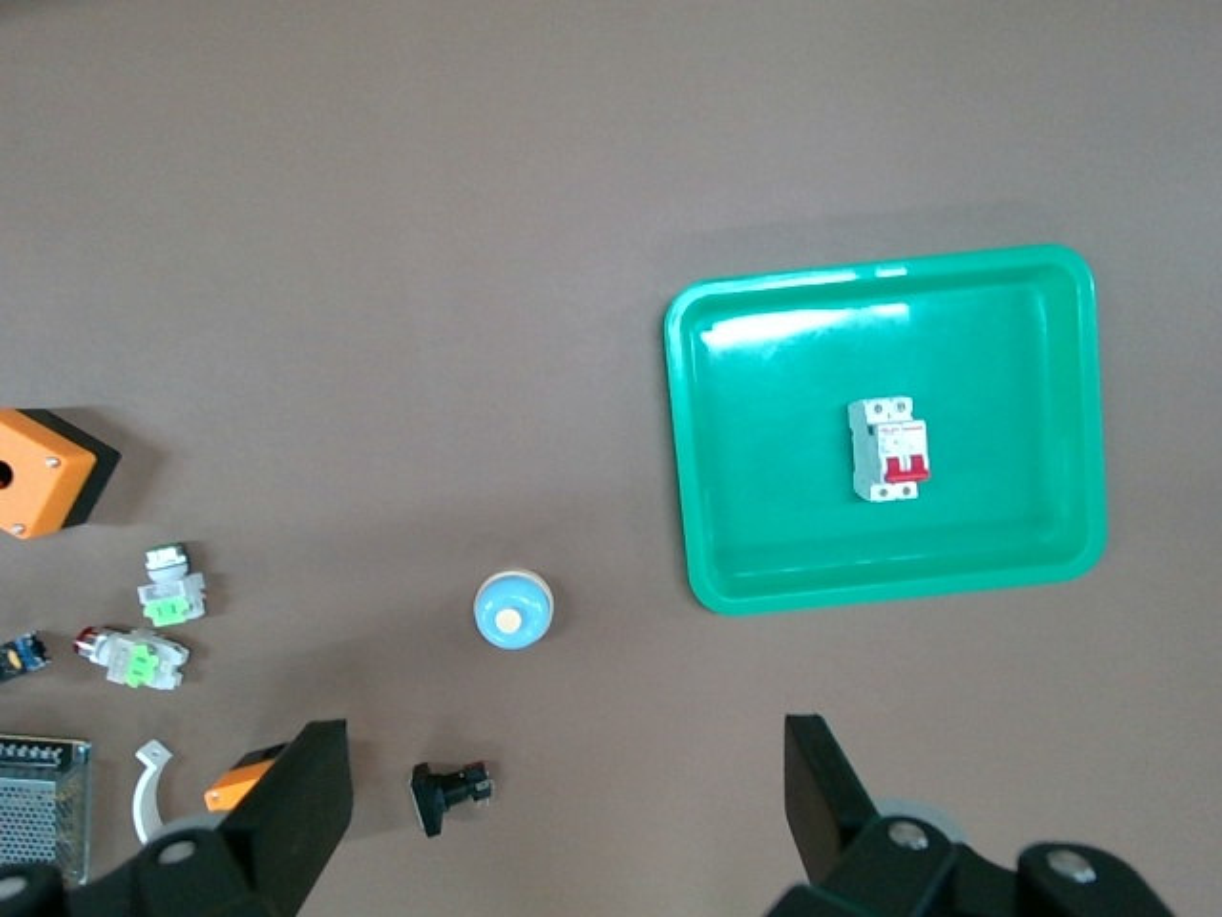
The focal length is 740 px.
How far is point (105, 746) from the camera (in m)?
0.631
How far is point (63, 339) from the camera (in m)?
0.598
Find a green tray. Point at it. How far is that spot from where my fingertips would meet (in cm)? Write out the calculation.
Where the fingertips would meet: at (566, 730), depth ≈ 16.4 cm
Green tray: at (982, 335), depth ≈ 59.3 cm
Forward = object depth − fingertip depth = 59.3 − 16.4 = 42.9 cm
Right of the fingertips ≈ 30.7 cm
Down from the fingertips ≈ -16.2 cm
Straight-line distance = √(forward² + right² + down²) = √(42.9² + 30.7² + (-16.2)²) = 55.2 cm
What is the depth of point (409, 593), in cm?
61.6
